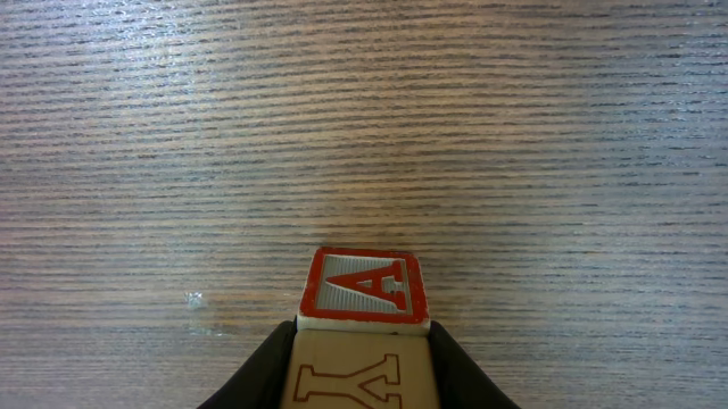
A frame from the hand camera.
line length pixel (x=101, y=158) to the small pale wooden cube at pixel (x=364, y=375): 91 millimeters.
depth diff pixel (x=309, y=117) - the small pale wooden cube at pixel (x=364, y=375): 24 millimeters.
estimated depth of pixel (x=57, y=115): 96 millimeters.
